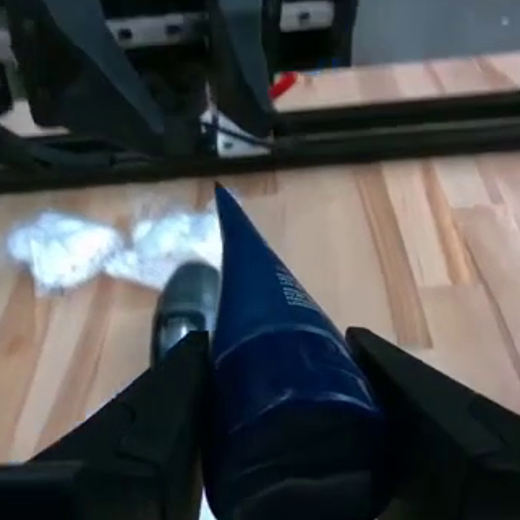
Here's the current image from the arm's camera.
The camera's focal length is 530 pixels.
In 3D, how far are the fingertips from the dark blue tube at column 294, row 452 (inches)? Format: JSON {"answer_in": 1.3}
